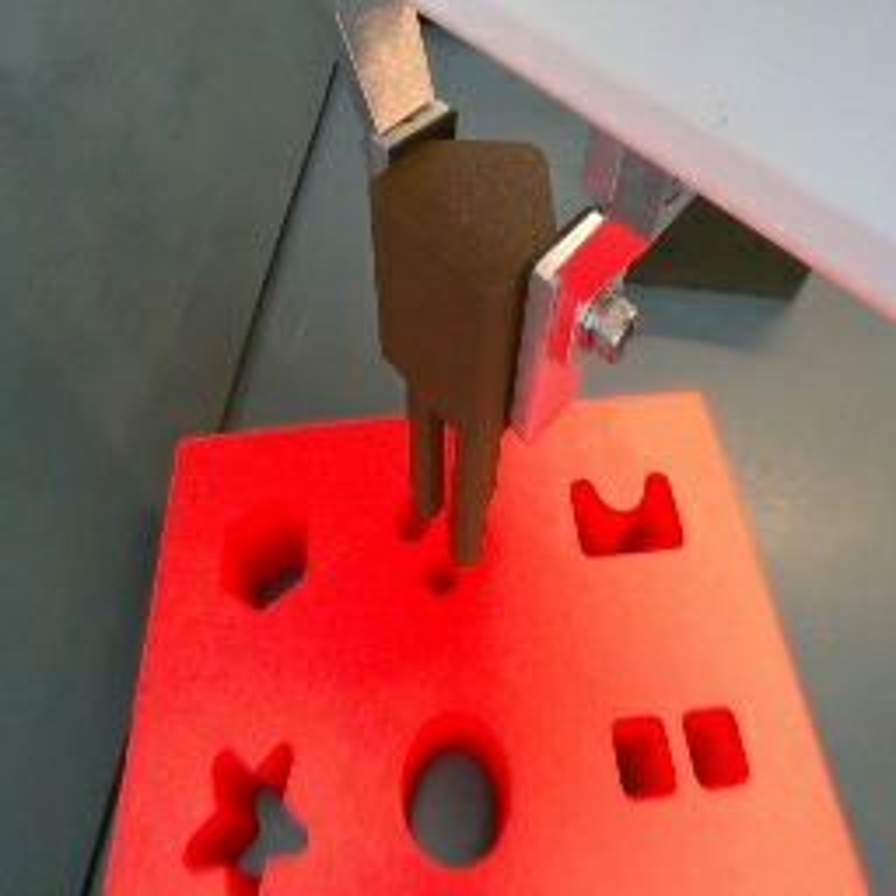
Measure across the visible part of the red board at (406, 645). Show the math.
True size ≈ 22.9 cm
Endpoints: (148, 645), (785, 645)
Apparent size = 785 − 148 = 637 px
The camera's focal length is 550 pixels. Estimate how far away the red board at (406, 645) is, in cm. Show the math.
Depth = focal length × true size ÷ apparent size = 550 × 22.9 ÷ 637 = 19.8 cm
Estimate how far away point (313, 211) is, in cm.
37.0
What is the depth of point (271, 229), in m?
0.343
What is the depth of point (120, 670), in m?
0.227
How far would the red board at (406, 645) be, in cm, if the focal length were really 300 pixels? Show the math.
Depth = focal length × true size ÷ apparent size = 300 × 22.9 ÷ 637 = 10.8 cm
